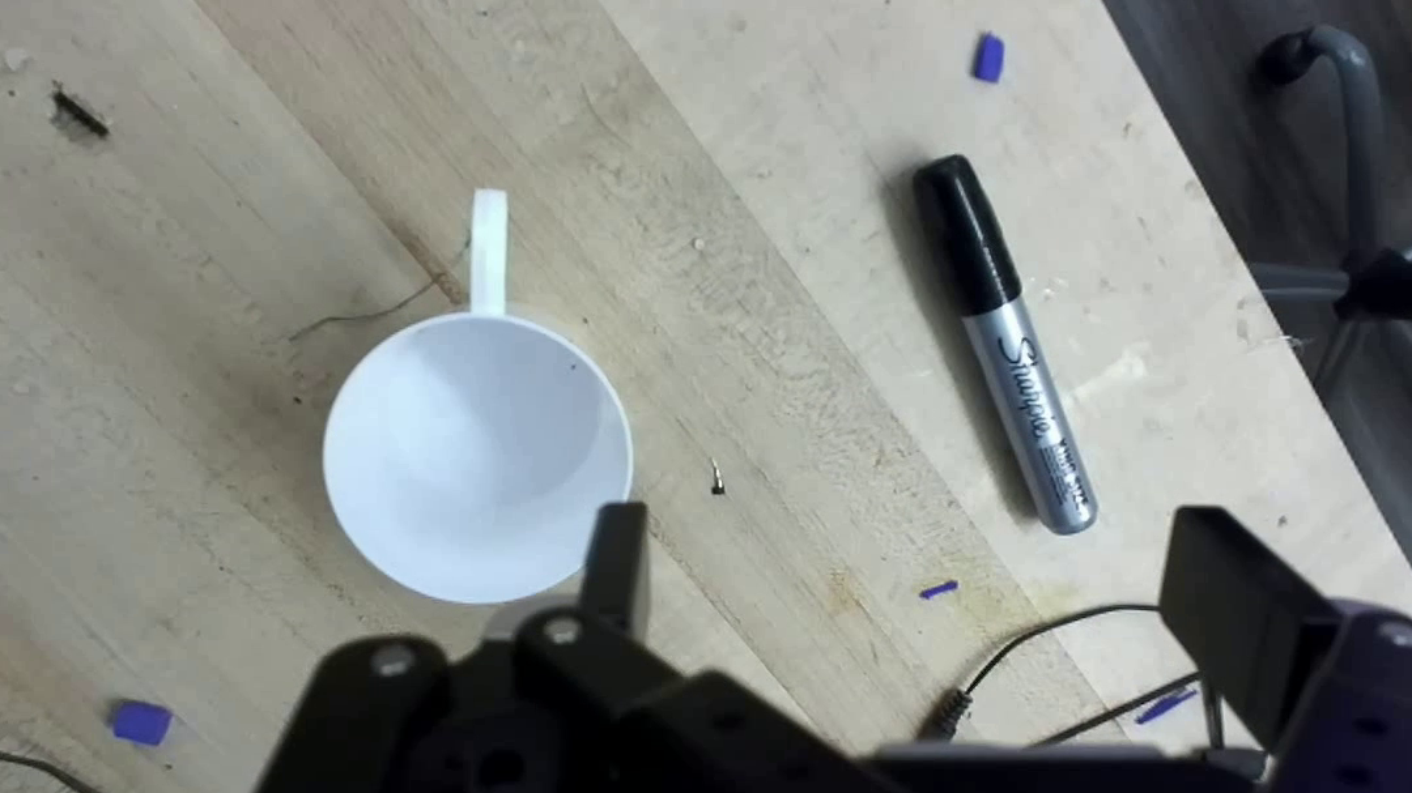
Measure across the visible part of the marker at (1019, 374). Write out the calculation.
True size ≈ 13.9 cm
Opposite edges: (935, 162), (1082, 529)
Apparent size = sqrt((1082 - 935)^2 + (529 - 162)^2) = 395 px
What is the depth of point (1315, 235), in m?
1.322
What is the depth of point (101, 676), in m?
0.320
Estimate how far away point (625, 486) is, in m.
0.240
